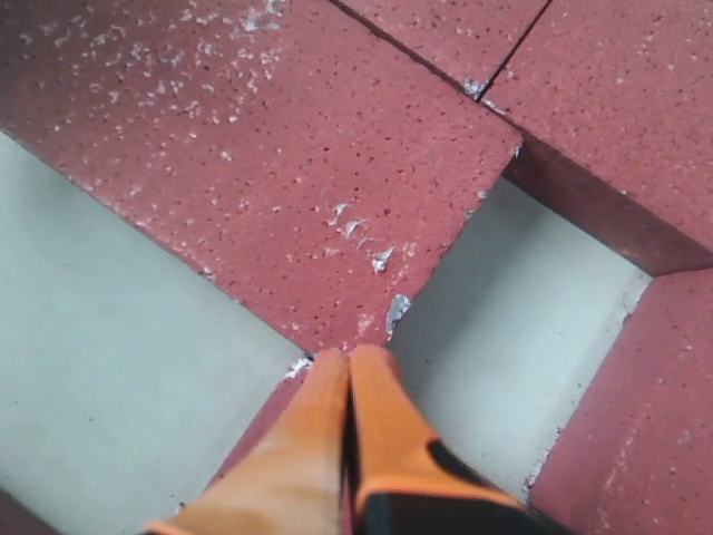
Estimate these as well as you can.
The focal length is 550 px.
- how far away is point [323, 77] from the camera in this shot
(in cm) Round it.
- 22 cm
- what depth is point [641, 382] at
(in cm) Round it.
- 21 cm
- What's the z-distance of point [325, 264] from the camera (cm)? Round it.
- 21 cm
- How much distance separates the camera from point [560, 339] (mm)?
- 253 mm
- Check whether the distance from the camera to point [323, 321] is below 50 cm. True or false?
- true
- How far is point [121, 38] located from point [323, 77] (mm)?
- 83 mm
